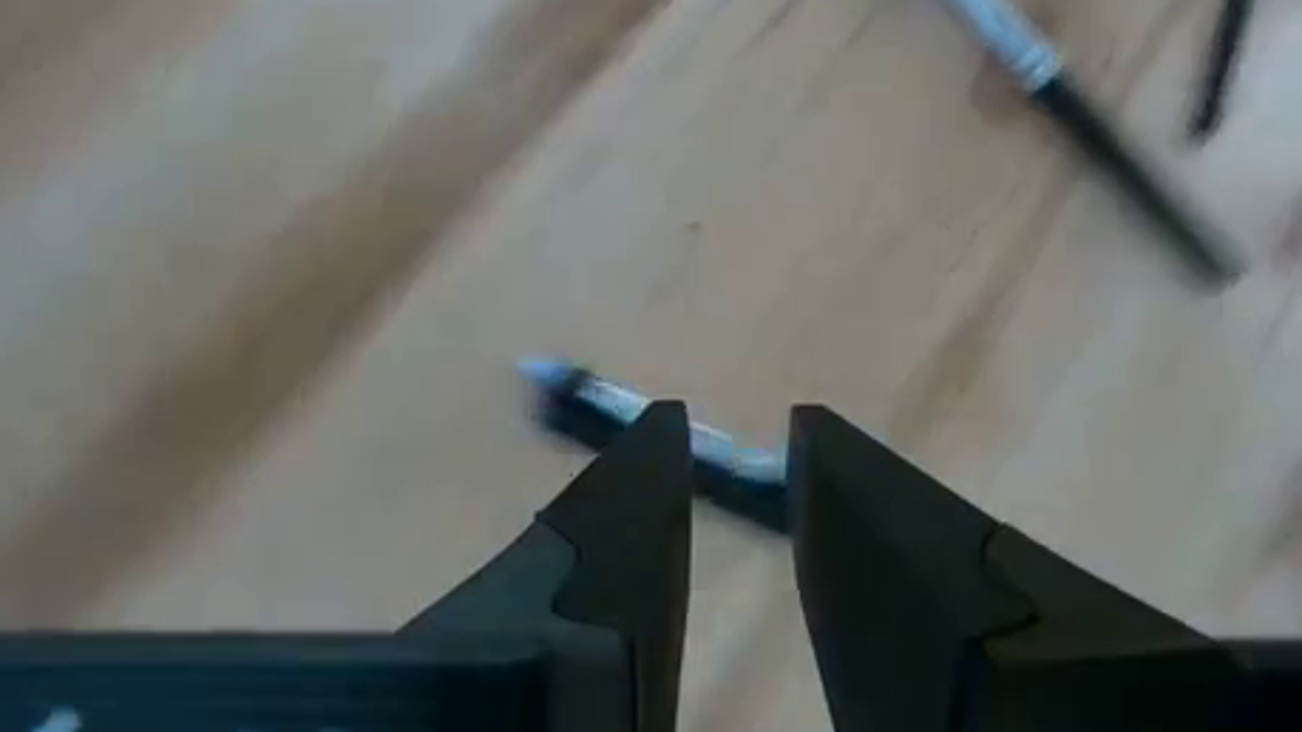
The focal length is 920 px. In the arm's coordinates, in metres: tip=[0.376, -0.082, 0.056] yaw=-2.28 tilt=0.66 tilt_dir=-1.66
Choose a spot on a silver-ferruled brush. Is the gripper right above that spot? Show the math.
Silver-ferruled brush: pixel (594, 404)
Spot straight below the gripper: (579, 413)
Offset right in the image: about 0.002 m
Offset up in the image: about 0.002 m
Image right, in the arm's axes = (cos(yaw), sin(yaw)) = (cos(-2.28), sin(-2.28)) = (-0.651, -0.759)
Image up, in the arm's axes = (-sin(yaw), cos(yaw)) = (0.759, -0.651)
Move = offset right * image right + offset up * image up = 0.002 * (-0.651, -0.759) + 0.002 * (0.759, -0.651) = (0.000, -0.003) m
Target = tip + move = (0.376, -0.082) + (0.000, -0.003) = (0.376, -0.085) m
Distance to move = sqrt(0.000^2 + (-0.003)^2) = 0.003 m
Lined up (within 0.02 m)? 0.003 < 0.02, so yes
